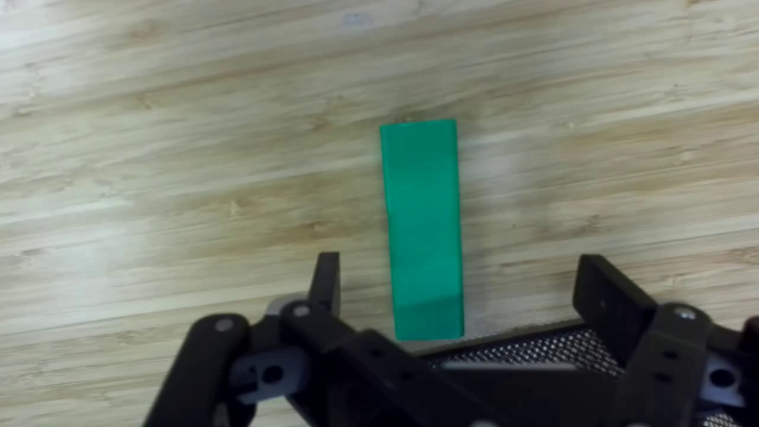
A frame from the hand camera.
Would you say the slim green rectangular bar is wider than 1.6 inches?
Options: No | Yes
No
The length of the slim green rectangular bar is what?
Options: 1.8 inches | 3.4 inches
3.4 inches
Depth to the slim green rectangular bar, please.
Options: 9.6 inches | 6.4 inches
6.4 inches
